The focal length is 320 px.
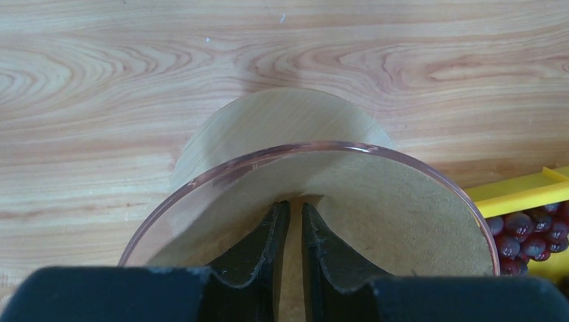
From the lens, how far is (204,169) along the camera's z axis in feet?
0.48

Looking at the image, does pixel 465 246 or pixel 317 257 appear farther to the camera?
pixel 465 246

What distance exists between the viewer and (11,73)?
10.75 inches

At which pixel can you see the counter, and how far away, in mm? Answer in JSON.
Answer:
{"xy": [124, 64], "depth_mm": 273}

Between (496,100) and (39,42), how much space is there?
0.40m

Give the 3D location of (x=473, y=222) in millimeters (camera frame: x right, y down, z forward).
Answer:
(74, 24, 121)

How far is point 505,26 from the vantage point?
270 mm

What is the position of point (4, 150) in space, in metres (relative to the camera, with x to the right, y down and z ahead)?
(-0.252, -0.009, 0.293)

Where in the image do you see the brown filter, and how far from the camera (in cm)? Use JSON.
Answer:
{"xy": [390, 212], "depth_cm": 13.6}

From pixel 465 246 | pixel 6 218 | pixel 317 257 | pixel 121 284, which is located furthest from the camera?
pixel 6 218

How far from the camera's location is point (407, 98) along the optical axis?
0.29 metres

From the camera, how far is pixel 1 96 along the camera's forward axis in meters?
0.28

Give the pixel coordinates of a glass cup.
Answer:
(199, 183)

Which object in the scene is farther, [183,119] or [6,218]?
[6,218]

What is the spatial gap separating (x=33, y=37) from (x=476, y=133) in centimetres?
39.6

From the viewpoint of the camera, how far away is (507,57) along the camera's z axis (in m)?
0.28

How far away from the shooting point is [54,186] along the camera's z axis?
305 millimetres

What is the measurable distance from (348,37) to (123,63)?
19.1 cm

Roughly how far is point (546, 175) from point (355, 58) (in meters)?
0.22

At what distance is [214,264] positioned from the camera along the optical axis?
0.08m
